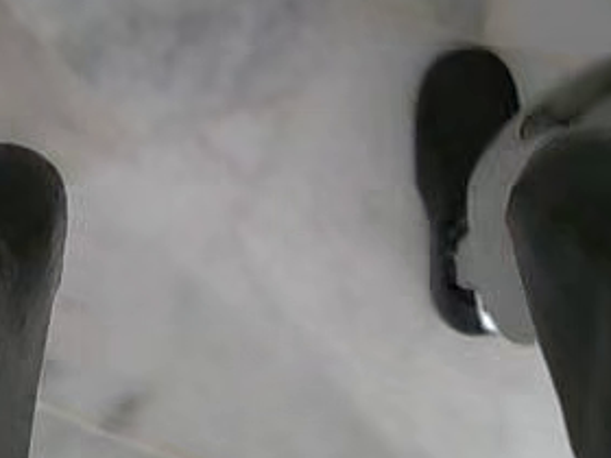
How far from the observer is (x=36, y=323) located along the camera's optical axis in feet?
0.305

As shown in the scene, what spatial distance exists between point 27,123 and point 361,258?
0.257 metres

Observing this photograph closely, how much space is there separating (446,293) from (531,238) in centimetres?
55.1

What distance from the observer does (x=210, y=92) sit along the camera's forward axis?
0.606m

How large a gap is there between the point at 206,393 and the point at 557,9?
37.1 centimetres

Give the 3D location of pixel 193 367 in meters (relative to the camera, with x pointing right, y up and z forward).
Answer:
(-0.085, -0.102, 0.667)

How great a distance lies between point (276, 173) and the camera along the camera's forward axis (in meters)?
0.630

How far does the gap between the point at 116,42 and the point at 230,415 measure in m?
0.289

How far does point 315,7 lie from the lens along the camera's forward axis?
0.595m

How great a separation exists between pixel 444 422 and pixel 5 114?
0.388 metres

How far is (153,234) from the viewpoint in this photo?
636 mm

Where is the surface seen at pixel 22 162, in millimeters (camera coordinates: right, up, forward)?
(-32, 8, 98)

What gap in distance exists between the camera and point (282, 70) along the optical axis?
60.8 centimetres

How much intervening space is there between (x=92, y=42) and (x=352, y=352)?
291 millimetres

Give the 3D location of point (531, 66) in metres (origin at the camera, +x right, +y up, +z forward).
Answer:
(0.152, 0.111, 0.608)

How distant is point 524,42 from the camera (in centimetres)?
60.7

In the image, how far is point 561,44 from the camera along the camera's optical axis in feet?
1.994

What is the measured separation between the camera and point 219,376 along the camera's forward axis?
66.8 centimetres
